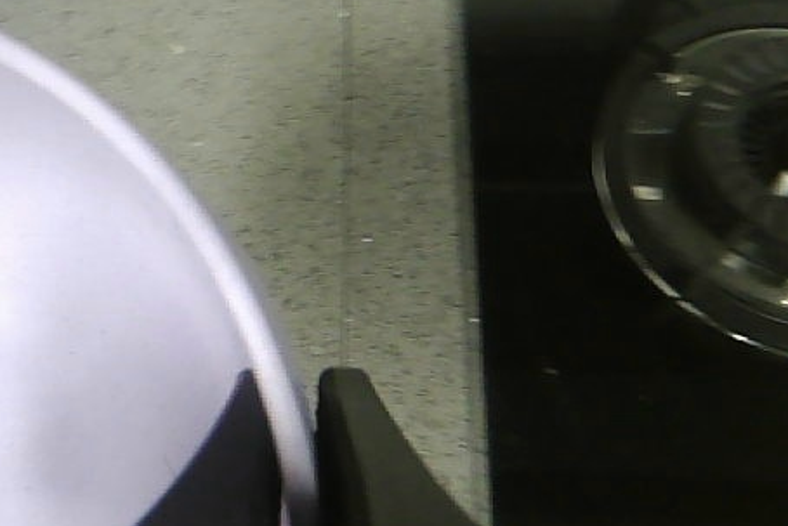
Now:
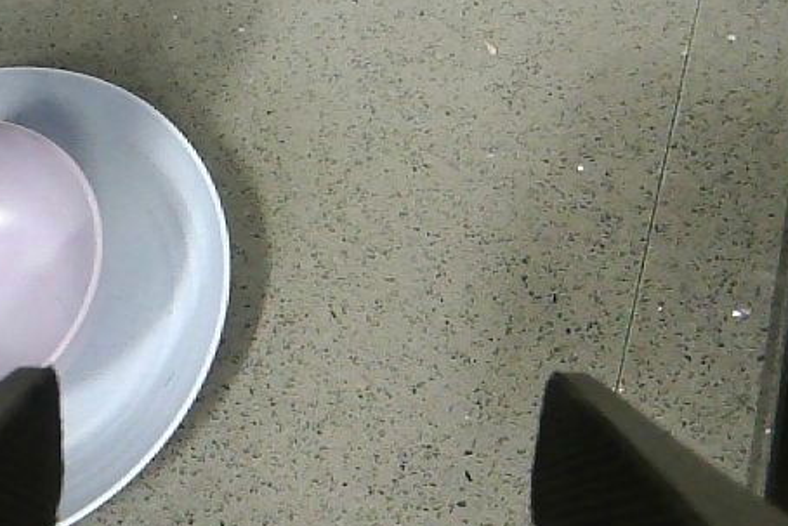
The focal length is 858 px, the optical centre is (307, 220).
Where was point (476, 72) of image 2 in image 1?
[169, 72]
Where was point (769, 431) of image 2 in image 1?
[476, 320]
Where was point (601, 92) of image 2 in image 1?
[281, 65]
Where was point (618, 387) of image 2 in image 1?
[346, 319]
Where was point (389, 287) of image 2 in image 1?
hidden
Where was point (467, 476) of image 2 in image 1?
hidden
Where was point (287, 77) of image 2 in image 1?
out of view
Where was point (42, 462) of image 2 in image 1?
on the gripper
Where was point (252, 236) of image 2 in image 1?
out of view
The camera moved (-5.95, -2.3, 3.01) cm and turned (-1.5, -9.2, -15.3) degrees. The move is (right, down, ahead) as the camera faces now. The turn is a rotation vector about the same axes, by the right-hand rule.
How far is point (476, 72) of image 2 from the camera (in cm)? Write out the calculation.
Same point in image 1: (169, 72)
Lens distortion: small
With the camera's turn undone = (169, 72) rotated by (1.5, 9.2, 15.3) degrees = (353, 38)
Parallax in x = 353 - 476 = -123 px
Pixels from centre = 353 - 307 = 46 px
Depth = (focal length * move right - pixels from centre * move ahead) / parallax = (858 * (-5.95) - 46 * 3.01) / (-123) = (-5105.1 - 138.46) / (-123) = -5243.56 / (-123) = 42.6 cm
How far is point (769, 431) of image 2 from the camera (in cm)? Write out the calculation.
Same point in image 1: (476, 320)
Lens distortion: small
With the camera's turn undone = (476, 320) rotated by (1.5, 9.2, 15.3) degrees = (591, 363)
Parallax in x = 591 - 769 = -178 px
Pixels from centre = 591 - 307 = 284 px
Depth = (focal length * move right - pixels from centre * move ahead) / parallax = (858 * (-5.95) - 284 * 3.01) / (-178) = (-5105.1 - 854.84) / (-178) = -5959.94 / (-178) = 33.5 cm
